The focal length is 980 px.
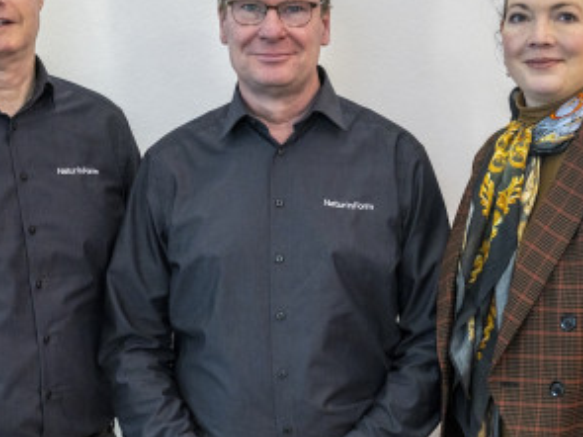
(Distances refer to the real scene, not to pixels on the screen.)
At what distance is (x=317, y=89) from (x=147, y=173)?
0.40 metres

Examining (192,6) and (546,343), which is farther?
(192,6)

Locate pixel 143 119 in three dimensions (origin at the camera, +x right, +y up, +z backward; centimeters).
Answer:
(-39, 26, -258)

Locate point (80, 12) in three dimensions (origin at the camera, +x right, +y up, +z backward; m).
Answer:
(-0.55, 0.54, -2.53)

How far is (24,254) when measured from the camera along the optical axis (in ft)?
6.43

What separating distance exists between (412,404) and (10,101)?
3.39 feet

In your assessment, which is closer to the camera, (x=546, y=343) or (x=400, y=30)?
(x=546, y=343)

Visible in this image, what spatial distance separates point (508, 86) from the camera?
8.34 feet

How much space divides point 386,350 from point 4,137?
35.4 inches

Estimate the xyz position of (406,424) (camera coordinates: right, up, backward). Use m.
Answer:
(0.22, -0.40, -1.91)

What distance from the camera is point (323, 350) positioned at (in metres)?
1.89

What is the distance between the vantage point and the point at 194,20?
2.56 meters

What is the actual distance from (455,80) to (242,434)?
1143 millimetres

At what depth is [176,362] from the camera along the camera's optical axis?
80.1 inches

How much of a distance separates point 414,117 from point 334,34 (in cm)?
30

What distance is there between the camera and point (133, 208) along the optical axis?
2035mm

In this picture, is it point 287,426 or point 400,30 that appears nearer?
point 287,426

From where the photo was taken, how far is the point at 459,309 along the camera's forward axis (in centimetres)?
188

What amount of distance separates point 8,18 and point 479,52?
1.21 meters

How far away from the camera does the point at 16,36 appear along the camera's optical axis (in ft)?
6.45

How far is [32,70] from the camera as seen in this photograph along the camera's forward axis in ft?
6.84
